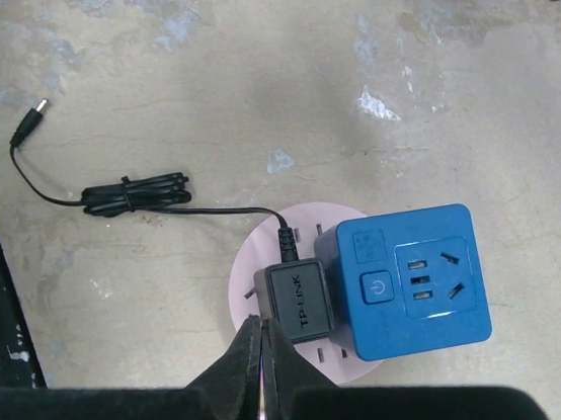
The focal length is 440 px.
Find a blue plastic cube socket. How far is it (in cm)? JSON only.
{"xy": [400, 260], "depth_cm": 18.2}
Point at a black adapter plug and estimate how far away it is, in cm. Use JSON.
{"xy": [290, 283], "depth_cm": 19.0}
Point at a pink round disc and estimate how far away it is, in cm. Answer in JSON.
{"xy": [311, 217], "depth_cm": 26.8}
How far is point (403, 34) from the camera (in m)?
0.284
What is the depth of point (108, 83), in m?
0.279
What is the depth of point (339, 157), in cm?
27.7
